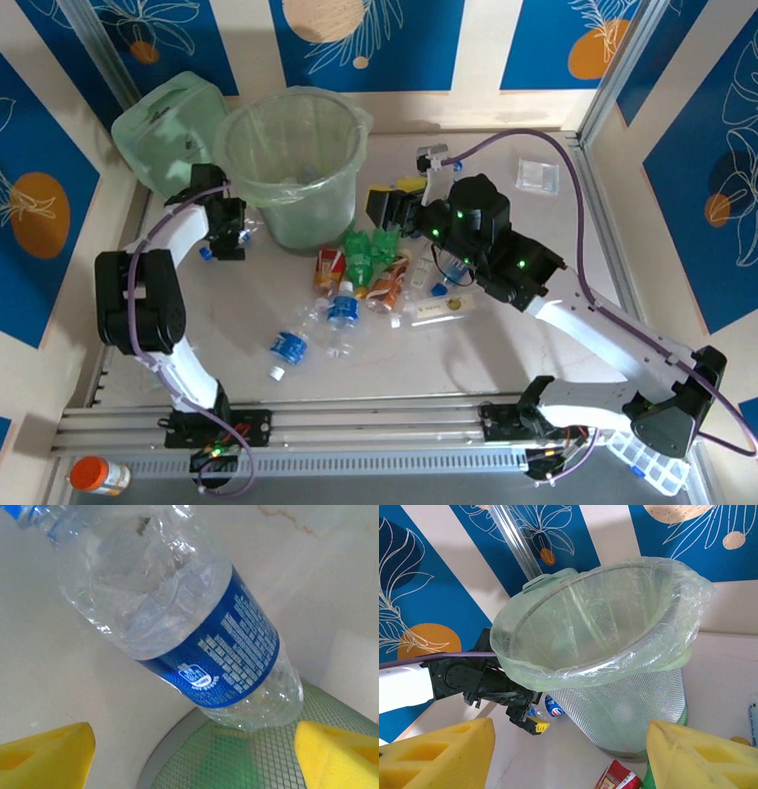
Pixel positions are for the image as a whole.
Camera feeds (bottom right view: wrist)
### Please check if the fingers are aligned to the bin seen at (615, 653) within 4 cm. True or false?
false

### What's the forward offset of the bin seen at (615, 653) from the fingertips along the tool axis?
about 5.8 in

